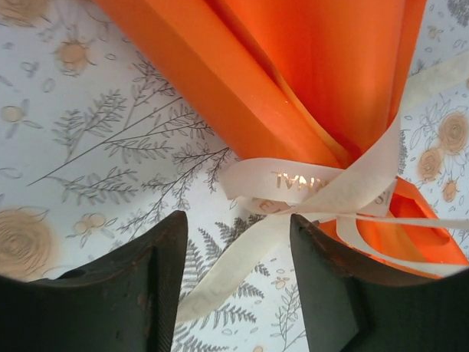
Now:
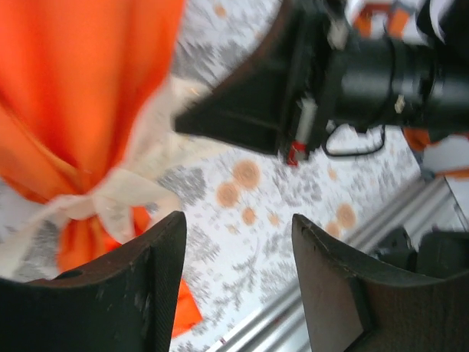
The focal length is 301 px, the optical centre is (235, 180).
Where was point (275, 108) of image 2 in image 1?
out of view
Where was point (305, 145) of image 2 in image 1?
moved
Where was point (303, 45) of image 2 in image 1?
out of view
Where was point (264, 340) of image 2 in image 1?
hidden
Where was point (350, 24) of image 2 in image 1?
moved
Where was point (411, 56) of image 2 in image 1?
moved
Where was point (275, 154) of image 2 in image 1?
out of view
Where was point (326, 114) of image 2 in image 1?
moved
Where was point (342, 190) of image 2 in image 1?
out of view
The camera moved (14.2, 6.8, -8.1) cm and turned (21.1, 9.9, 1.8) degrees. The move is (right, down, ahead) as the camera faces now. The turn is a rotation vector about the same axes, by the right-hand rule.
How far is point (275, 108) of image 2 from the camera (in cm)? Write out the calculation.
Same point in image 1: out of view, so can't triangulate
Depth ≈ 19.6 cm
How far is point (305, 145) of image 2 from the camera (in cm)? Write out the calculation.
Same point in image 1: it moved, so can't triangulate
Depth ≈ 19.1 cm
